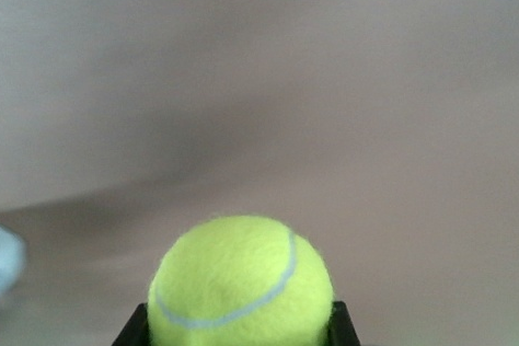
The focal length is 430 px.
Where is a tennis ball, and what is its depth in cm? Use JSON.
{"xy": [241, 291], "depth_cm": 12.1}
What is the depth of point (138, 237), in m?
0.417
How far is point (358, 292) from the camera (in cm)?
45.1
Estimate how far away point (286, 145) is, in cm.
34.7
